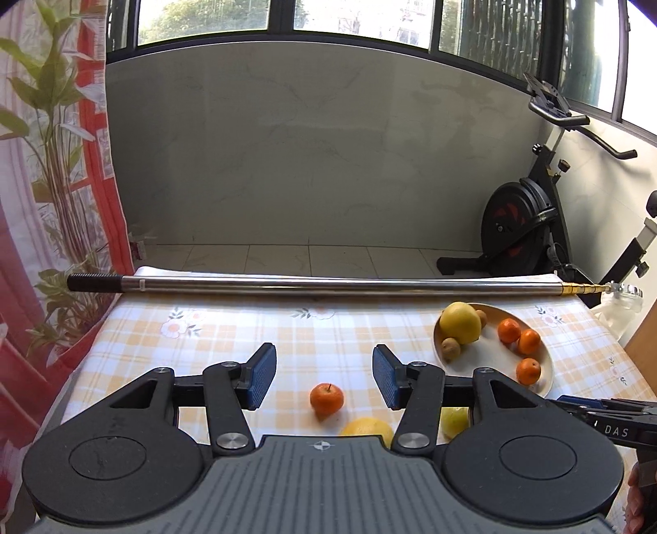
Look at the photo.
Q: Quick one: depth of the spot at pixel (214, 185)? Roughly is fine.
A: It's roughly 132 centimetres from the lens.
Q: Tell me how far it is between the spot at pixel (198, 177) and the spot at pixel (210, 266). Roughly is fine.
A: The distance is about 42 centimetres.
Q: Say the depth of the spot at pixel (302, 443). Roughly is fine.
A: Approximately 6 centimetres.
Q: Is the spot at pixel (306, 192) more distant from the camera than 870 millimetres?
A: yes
